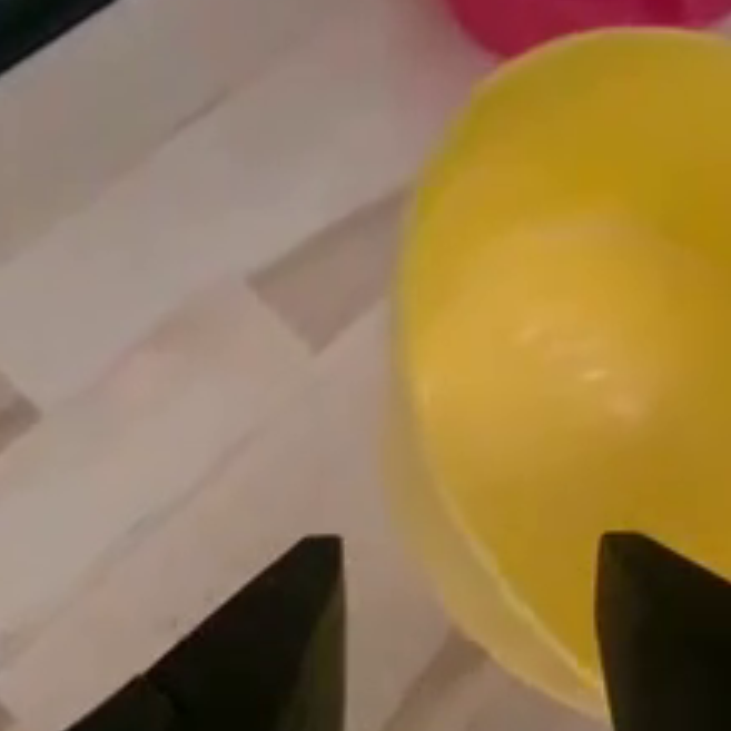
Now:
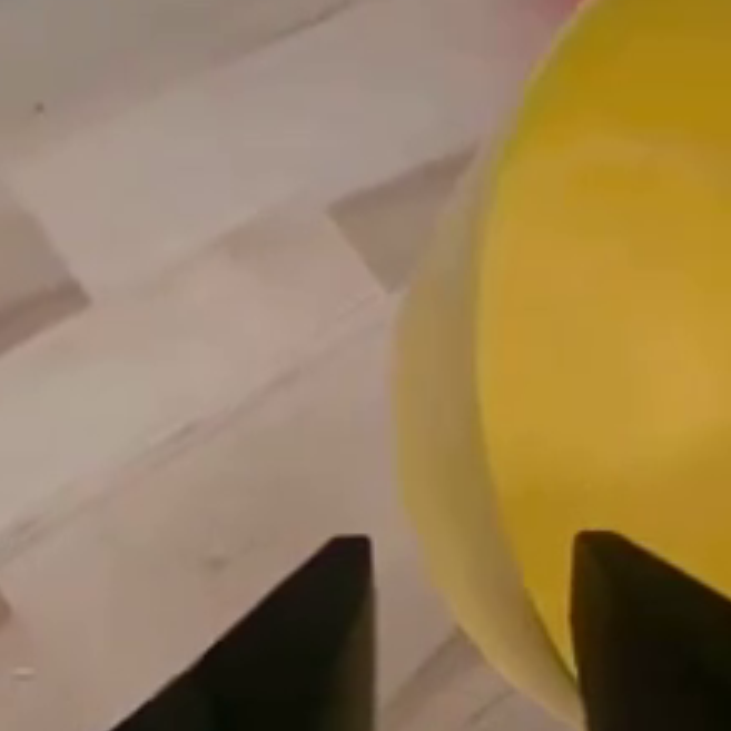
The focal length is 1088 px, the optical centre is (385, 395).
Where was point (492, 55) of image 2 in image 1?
[384, 104]
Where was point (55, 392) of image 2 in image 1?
[20, 505]
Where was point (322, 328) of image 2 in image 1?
[260, 397]
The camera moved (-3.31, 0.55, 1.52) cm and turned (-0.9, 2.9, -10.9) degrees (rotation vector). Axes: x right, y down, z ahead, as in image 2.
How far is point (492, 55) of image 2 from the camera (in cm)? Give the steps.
Match in image 1: (384, 104)
Lens distortion: small
Corrected for the turn = (384, 104) rotated by (0.9, -2.9, 10.9) degrees = (386, 86)
Disparity in x = 386 - 492 = -106 px
Pixels from centre = 386 - 385 = 1 px
Depth = (focal length × move right - pixels from centre × move ahead) / disparity = (1088 × (-3.31) - 1 × 1.52) / (-106) = (-3601.28 - 1.52) / (-106) = -3602.8 / (-106) = 34.0 cm
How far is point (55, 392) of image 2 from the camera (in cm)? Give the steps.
Match in image 1: (20, 505)
Lens distortion: small
Corrected for the turn = (20, 505) rotated by (0.9, -2.9, 10.9) degrees = (-55, 412)
Disparity in x = -55 - 55 = -110 px
Pixels from centre = -55 - 385 = -440 px
Depth = (focal length × move right - pixels from centre × move ahead) / disparity = (1088 × (-3.31) - (-440) × 1.52) / (-110) = (-3601.28 - (-668.8)) / (-110) = -2932.48 / (-110) = 26.7 cm
